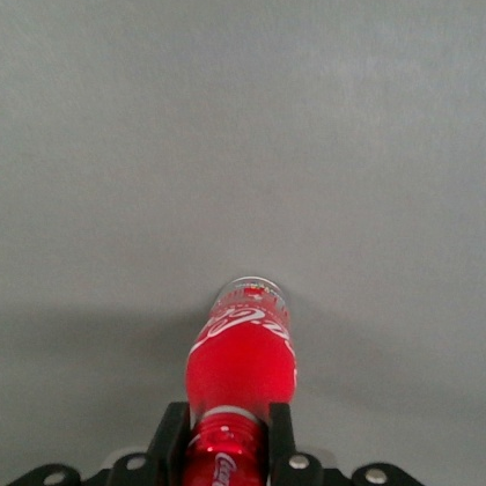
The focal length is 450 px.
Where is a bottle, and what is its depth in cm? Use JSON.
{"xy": [241, 367], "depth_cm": 16.0}
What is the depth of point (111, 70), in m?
0.28
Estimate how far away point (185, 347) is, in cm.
31.5
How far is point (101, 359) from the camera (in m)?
0.32
